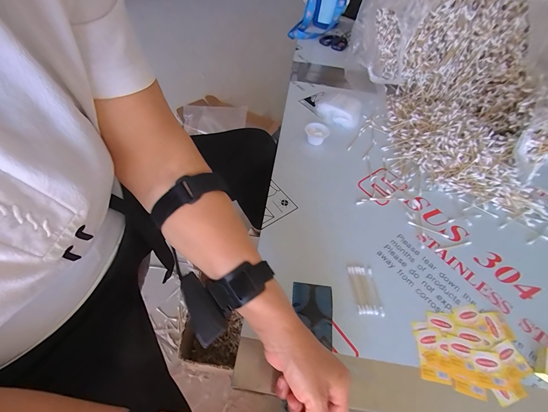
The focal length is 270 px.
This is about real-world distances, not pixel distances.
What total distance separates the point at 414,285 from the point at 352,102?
18.07 inches

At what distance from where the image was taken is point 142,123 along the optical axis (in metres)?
0.23

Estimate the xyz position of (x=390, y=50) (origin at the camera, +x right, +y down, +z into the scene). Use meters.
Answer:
(0.302, -0.405, 0.695)

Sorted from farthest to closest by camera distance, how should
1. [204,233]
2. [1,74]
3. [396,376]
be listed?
[396,376]
[204,233]
[1,74]

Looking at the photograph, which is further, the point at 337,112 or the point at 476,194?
the point at 337,112

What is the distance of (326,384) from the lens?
0.25 metres

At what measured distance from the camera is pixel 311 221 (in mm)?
480

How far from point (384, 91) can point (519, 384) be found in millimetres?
674

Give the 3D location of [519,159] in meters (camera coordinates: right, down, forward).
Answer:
(0.474, -0.090, 0.515)

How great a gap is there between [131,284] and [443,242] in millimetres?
510

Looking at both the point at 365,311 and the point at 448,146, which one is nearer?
the point at 365,311

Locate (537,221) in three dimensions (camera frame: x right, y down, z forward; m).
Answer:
(0.505, 0.029, 0.510)

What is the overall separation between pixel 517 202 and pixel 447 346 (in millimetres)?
347

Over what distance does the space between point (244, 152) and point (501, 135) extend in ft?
1.81

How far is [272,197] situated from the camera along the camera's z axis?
50.6cm

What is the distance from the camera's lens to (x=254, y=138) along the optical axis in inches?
22.80

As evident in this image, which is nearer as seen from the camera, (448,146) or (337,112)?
(448,146)

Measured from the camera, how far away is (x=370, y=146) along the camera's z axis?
2.018 ft

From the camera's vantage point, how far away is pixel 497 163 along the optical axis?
53.8 cm

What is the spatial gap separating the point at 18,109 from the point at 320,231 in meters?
0.40

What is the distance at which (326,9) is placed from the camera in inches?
37.12

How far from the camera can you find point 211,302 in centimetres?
27.4

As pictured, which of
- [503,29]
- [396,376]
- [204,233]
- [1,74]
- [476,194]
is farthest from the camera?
[503,29]
